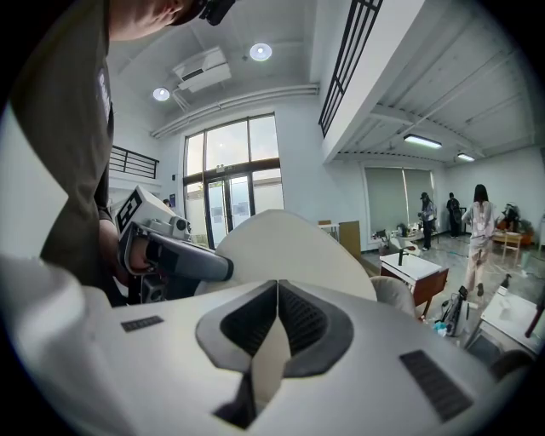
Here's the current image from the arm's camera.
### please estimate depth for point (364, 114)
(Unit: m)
1.3

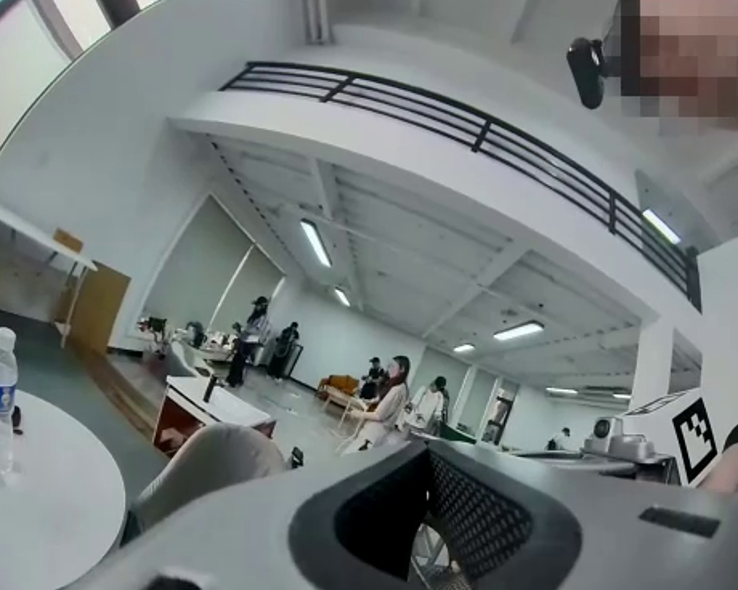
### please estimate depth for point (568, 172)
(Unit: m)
1.8

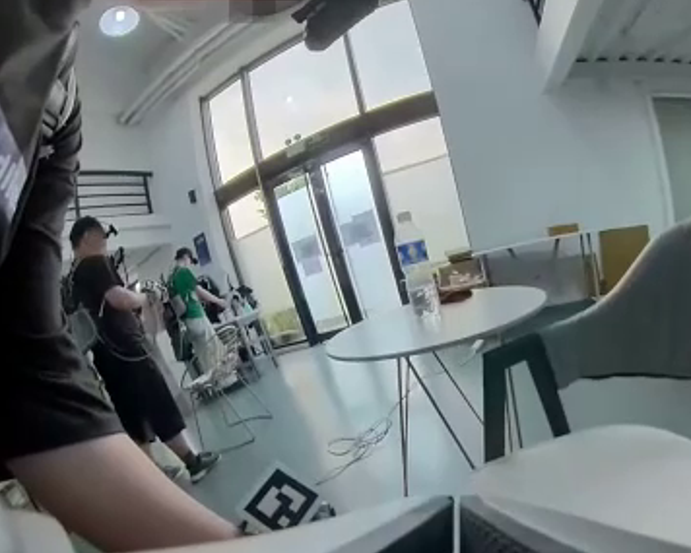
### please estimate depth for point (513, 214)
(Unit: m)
2.9

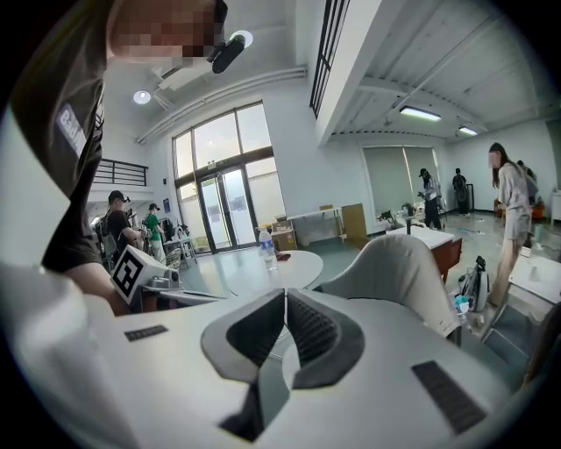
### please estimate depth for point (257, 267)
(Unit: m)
0.7

